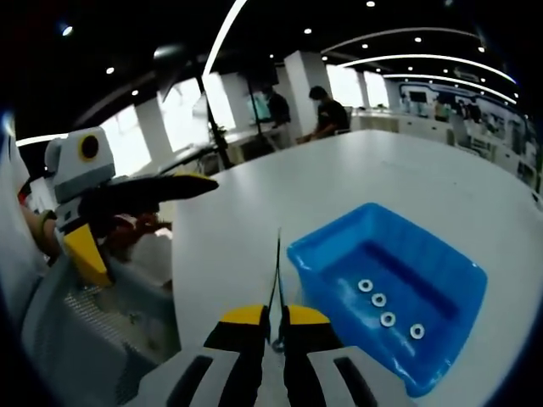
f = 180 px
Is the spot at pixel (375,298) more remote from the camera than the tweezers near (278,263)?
No.

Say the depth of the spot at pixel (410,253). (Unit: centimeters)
14.7 cm.

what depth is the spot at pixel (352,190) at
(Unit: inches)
13.1 in.

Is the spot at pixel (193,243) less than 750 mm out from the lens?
Yes.

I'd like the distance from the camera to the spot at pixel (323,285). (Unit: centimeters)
12.1 cm.

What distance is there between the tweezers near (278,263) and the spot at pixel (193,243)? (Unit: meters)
0.174 m.

